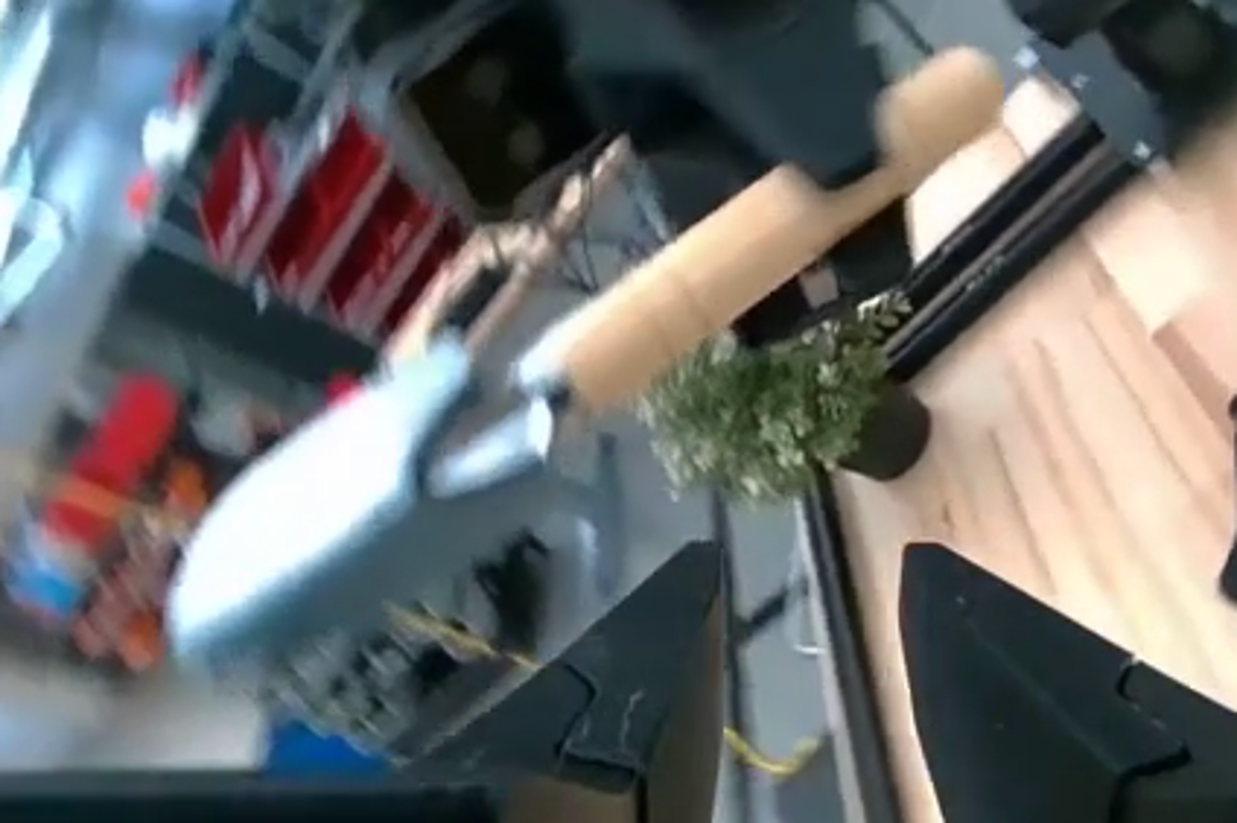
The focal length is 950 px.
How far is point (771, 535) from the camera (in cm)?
231.1
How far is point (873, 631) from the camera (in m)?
0.617
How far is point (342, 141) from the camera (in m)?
4.572
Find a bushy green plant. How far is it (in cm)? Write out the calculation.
Position in the image: (754, 415)
Opposite edges: (654, 444), (883, 385)
Size in pixels = √((883 - 654)² + (444 - 385)²) = 236 px
Physical size ≈ 14.5 cm
Distance from the camera = focal length × physical size / size in pixels = 950 × 14.5 / 236 = 58.4 cm
